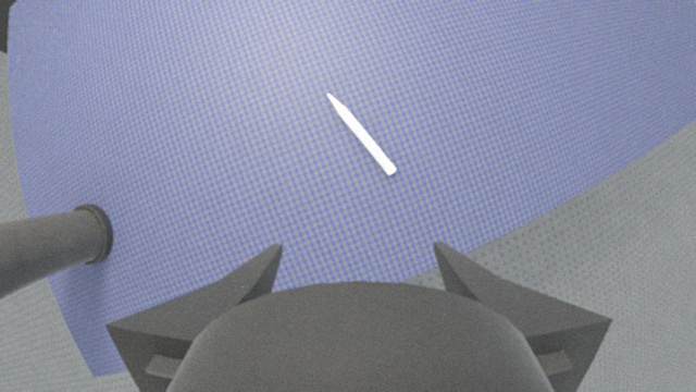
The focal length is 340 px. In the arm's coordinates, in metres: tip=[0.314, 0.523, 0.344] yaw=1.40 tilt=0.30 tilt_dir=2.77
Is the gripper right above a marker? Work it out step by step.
Marker: pixel (363, 136)
Spot straight below the gripper: (343, 205)
Error right in the picture ≈ 0.025 m
Error up in the picture ≈ 0.083 m
Picture right, in the arm's axes = (cos(yaw), sin(yaw)) = (cos(1.40), sin(1.40)) = (0.170, 0.985)
Picture up, in the arm's axes = (-sin(yaw), cos(yaw)) = (-0.985, 0.170)
Move = error right × picture right + error up × picture up = 0.025 × (0.170, 0.985) + 0.083 × (-0.985, 0.170) = (-0.078, 0.039) m
New position = tip + move = (0.314, 0.523) + (-0.078, 0.039) = (0.236, 0.562) m
Length of the move = √((-0.078)² + 0.039²) = 0.087 m
Lined up (within 0.02 m)? 0.087 ≥ 0.02, so no
